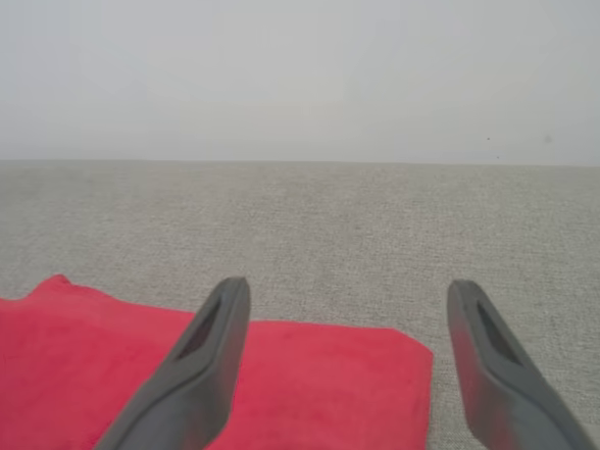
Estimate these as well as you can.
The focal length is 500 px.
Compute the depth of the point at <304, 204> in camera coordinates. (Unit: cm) Maybe 36.5 cm.
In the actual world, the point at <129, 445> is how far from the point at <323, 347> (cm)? Estimated: 15.4 cm.
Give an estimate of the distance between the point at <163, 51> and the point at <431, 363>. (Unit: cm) Estimated: 49.8 cm.
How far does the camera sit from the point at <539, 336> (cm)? 24.1 cm.
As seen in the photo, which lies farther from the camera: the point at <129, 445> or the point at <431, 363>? The point at <431, 363> is more distant.
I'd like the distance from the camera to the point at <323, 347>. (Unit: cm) Around 22.0 cm.
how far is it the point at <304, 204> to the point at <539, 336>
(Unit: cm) That's roughly 18.2 cm.
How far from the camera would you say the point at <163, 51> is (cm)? Roughly 58.8 cm.
